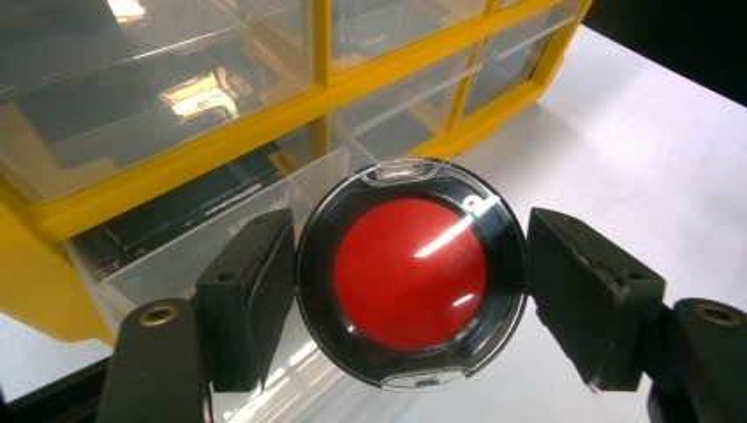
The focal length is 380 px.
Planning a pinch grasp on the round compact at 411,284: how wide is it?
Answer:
52 millimeters.
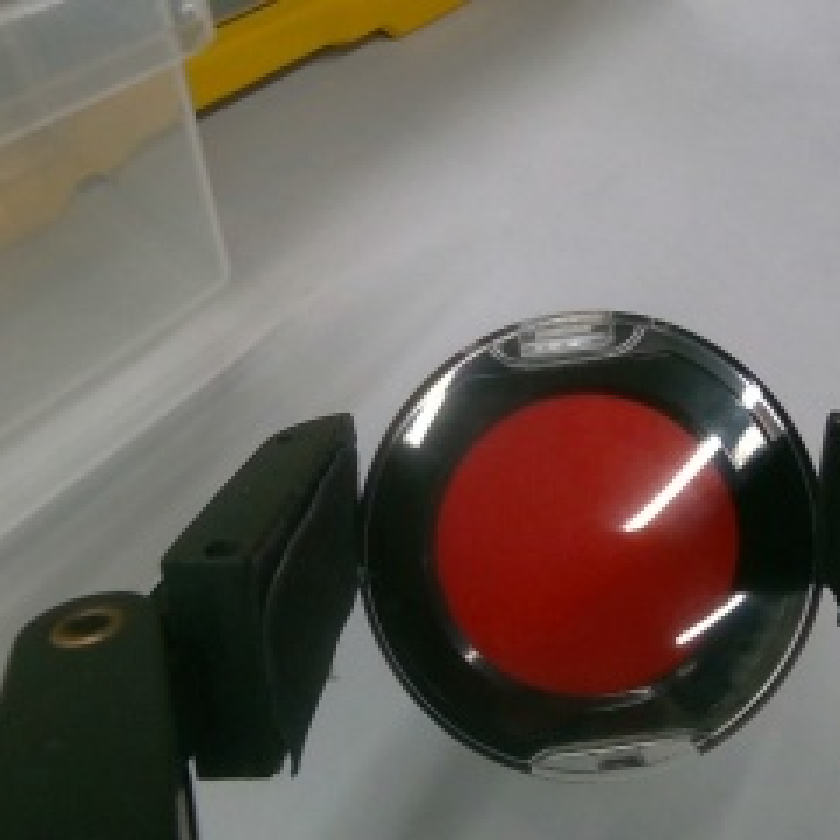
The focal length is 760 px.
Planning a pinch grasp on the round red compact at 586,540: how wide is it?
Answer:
51 millimeters.
